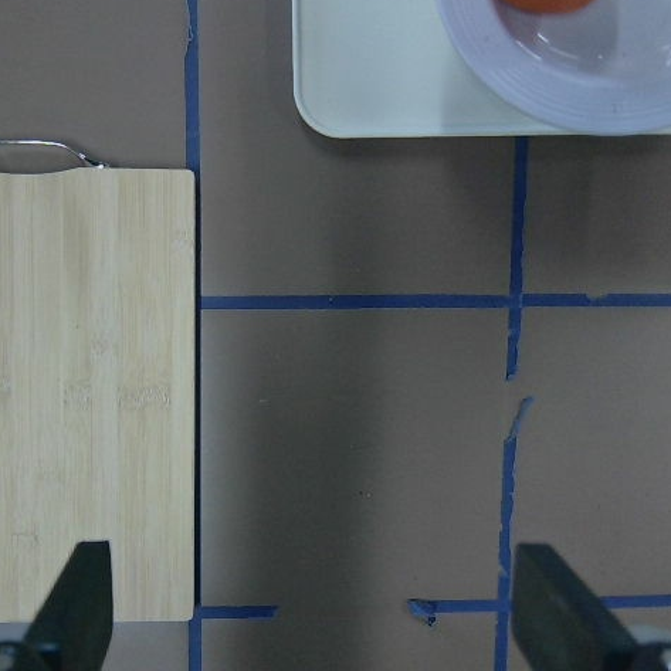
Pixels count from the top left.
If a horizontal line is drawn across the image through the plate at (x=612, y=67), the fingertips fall below it.
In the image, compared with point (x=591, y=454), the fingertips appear lower.
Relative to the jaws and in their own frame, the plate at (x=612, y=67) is 23.2 cm right, 20.6 cm up and 31.7 cm forward.
